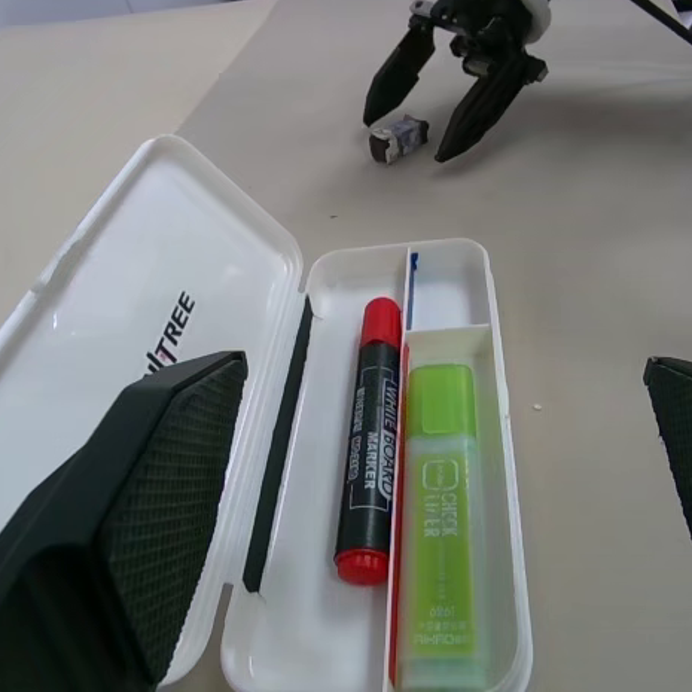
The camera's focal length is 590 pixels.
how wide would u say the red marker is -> 0.018 m
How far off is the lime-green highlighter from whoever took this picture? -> 0.193 m
